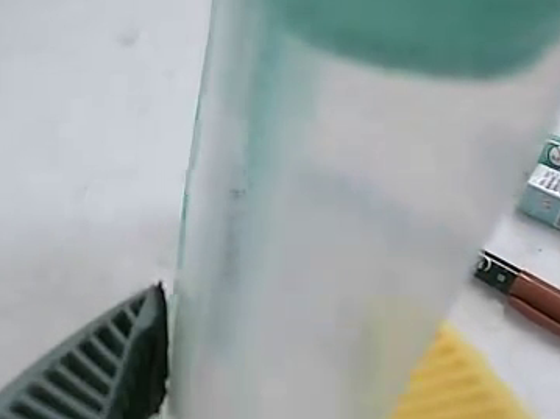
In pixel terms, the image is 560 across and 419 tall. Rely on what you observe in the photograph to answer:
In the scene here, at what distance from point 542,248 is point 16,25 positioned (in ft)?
0.992

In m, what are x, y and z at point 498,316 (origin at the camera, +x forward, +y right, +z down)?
(0.270, 0.079, 0.039)

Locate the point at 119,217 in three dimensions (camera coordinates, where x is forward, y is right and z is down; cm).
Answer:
(30.0, -6.9, 0.4)

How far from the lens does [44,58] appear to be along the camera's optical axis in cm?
37.6

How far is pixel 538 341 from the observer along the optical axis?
0.263 metres

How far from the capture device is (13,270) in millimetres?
281

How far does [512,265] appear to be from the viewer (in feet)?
0.938

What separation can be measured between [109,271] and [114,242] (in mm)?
16

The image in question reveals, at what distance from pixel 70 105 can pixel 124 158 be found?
0.169ft

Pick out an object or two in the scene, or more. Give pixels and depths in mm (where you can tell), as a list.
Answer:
- brown pen (556,306): 264 mm
- pouch (336,186)

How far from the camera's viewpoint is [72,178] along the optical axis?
0.316 meters

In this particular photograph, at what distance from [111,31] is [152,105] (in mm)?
72

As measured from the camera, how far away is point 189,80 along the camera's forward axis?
362mm

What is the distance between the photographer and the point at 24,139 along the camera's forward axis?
0.334 meters

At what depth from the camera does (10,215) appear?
30.1 cm
